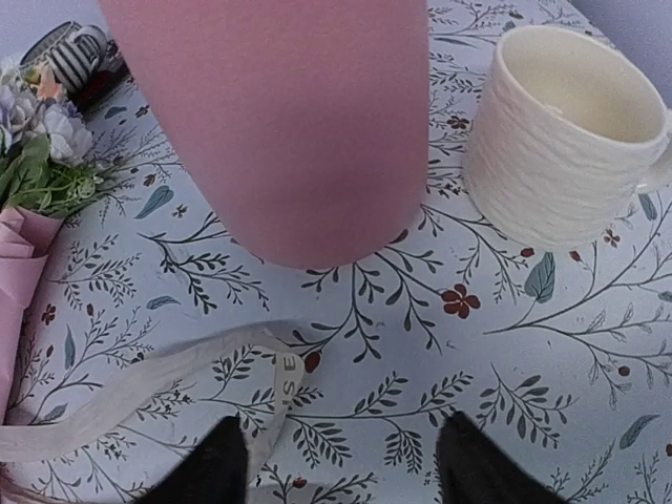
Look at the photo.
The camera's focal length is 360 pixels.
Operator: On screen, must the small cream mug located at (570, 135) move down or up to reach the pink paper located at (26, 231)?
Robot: Down.
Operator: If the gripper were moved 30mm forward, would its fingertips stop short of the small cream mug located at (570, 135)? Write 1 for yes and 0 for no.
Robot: 1
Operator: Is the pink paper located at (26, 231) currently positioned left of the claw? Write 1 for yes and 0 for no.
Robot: 1
